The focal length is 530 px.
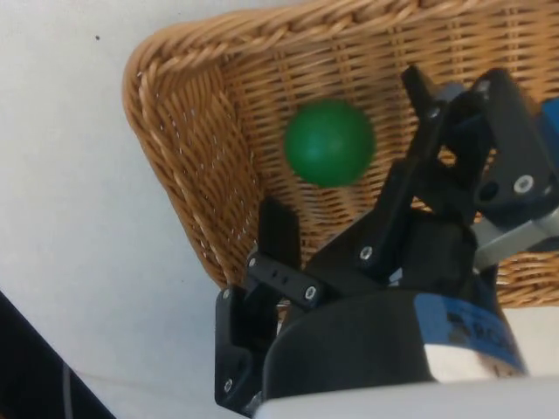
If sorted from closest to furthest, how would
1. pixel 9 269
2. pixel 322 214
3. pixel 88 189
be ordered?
pixel 322 214 → pixel 88 189 → pixel 9 269

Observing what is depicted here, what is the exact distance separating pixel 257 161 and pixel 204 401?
0.309m

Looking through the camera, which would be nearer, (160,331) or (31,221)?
(31,221)

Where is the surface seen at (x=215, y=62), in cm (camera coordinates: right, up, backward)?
(-3.1, 7.4, -25.2)

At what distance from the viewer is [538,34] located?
242 mm

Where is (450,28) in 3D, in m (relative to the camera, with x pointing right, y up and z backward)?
(0.077, 0.087, -0.243)

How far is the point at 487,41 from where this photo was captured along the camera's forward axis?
0.805 ft

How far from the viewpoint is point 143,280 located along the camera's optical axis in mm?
404

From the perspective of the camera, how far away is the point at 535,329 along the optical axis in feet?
1.309

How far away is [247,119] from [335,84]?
0.050m

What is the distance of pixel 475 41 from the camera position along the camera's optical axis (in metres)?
0.246

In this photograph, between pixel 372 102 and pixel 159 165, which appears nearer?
pixel 159 165

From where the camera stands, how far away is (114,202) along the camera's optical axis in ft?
1.155

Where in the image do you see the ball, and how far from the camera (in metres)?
(330,142), 0.249 metres

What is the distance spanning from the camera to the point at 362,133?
9.97 inches

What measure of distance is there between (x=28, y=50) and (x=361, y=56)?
0.175m

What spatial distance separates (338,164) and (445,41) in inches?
2.92

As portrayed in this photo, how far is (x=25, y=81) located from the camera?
297mm
